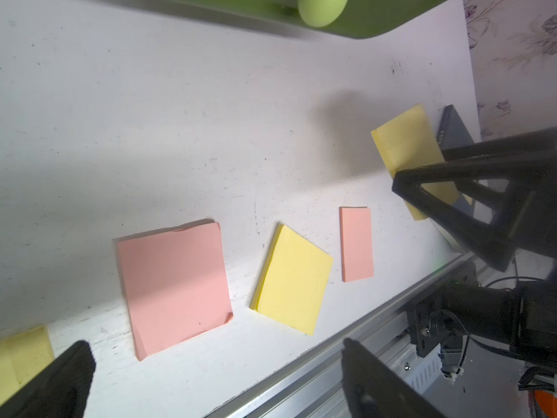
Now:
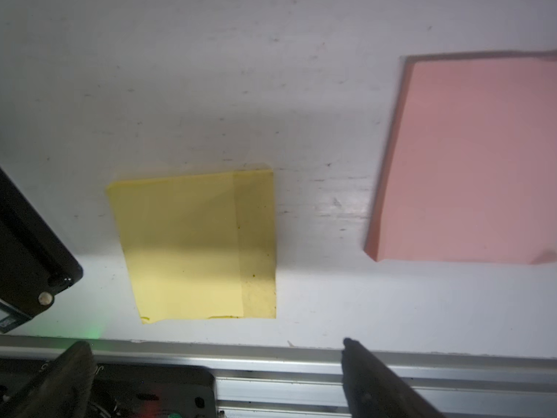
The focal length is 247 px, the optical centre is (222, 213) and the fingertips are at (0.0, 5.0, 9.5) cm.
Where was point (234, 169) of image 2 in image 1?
[8, 336]
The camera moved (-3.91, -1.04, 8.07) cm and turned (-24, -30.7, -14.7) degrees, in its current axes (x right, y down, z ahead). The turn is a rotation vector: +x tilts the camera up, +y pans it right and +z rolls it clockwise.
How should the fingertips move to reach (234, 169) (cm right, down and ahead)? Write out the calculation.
In image 1: (8, 336)
Lens distortion: small
With the camera's turn undone = (8, 336) rotated by (24, 30.7, 14.7) degrees = (179, 182)
Shift in x = 179 - 234 = -55 px
Pixels from centre = 179 - 222 = -43 px
Depth = (focal length * move right - pixels from centre * move ahead) / shift = (247 * (-3.91) - (-43) * 8.07) / (-55) = (-965.77 - (-347.01)) / (-55) = -618.76 / (-55) = 11.3 cm
Right of the camera = (x - centre x) * depth / focal length = (234 - 222) * 11.3 / 247 = 0.5 cm
Down from the camera = (y - centre y) * depth / focal length = (169 - 213) * 11.3 / 247 = -2.0 cm
From the fingertips = (right, down, depth) - fingertips = (0.5, -2.0, 11.3) - (0.0, 5.0, 9.5) = (0.5, -7.0, 1.8) cm
Is that point where the fingertips would close? no
